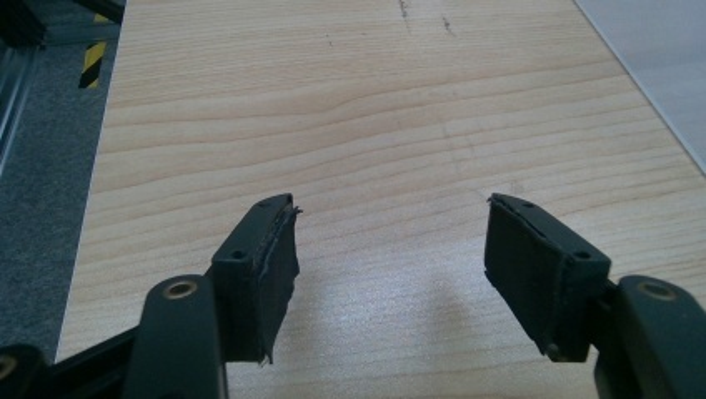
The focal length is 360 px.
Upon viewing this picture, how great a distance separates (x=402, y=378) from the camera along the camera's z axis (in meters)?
0.115

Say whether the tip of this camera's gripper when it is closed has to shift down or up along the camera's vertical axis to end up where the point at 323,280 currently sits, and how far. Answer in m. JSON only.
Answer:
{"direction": "down", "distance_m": 0.021}

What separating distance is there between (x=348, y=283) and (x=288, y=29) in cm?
14.4

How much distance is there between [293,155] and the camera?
6.16 inches

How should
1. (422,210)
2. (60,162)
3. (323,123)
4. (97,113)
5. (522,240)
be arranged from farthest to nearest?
1. (97,113)
2. (60,162)
3. (323,123)
4. (422,210)
5. (522,240)

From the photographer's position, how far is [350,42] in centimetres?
19.0

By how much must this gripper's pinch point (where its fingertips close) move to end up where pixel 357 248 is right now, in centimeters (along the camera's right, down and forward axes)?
(-0.8, 1.1, 2.2)

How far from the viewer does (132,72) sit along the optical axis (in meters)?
0.180

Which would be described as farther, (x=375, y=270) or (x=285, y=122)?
(x=285, y=122)

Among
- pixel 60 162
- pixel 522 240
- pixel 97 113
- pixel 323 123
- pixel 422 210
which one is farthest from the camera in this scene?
pixel 97 113

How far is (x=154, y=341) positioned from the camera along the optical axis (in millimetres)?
55

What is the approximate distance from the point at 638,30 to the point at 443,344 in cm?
20.0

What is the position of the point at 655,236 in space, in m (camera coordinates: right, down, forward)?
(0.116, 0.014, 0.138)

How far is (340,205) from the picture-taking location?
0.145 metres

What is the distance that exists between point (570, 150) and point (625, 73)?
2.46 inches

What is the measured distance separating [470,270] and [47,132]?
1125mm

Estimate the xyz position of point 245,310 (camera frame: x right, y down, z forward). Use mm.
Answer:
(-21, 21, 70)

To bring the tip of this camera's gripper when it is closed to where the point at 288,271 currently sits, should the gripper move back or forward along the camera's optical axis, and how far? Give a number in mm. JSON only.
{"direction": "back", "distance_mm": 20}

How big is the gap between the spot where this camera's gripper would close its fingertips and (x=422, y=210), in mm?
35

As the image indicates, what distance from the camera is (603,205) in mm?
144

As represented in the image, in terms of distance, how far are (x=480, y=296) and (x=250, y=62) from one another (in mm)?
153

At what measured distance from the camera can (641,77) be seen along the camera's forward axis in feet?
0.580

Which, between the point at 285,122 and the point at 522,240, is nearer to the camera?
the point at 522,240

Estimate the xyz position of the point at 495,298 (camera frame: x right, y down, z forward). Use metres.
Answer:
(0.050, 0.035, 0.127)

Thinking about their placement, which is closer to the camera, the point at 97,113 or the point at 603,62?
the point at 603,62

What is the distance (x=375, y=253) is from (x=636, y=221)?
0.104 metres

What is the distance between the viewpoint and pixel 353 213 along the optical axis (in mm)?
143
